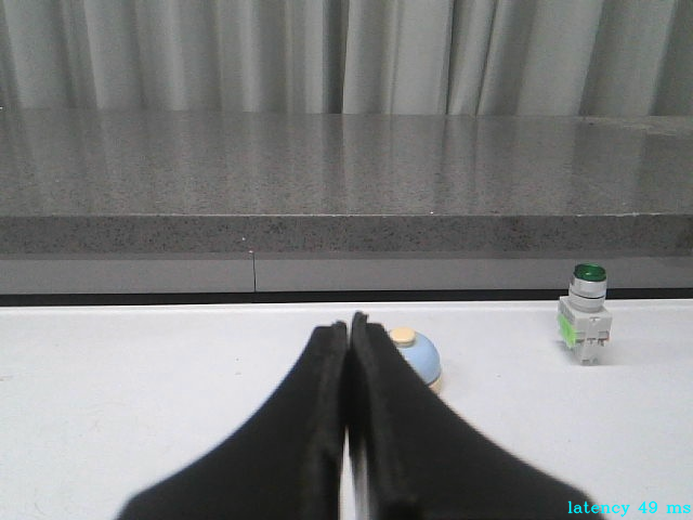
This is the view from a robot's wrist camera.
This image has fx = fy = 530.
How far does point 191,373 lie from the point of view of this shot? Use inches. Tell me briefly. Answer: The camera's distance to point 191,373 comes out to 17.1 inches.
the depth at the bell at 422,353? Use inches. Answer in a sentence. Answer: The camera is separated from the bell at 422,353 by 16.0 inches.
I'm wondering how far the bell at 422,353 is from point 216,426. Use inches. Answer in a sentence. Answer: The bell at 422,353 lies at a distance from point 216,426 of about 6.3 inches.
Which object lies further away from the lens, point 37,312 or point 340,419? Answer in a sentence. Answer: In this photo, of point 37,312 and point 340,419, the more distant one is point 37,312.
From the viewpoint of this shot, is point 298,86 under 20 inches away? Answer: no
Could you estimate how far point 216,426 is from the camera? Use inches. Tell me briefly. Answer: From the lens, point 216,426 is about 15.0 inches away.
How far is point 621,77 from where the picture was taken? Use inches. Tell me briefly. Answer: Along the camera's viewing axis, point 621,77 is 46.9 inches out.
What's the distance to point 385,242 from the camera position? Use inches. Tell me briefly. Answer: From the lens, point 385,242 is about 20.6 inches away.
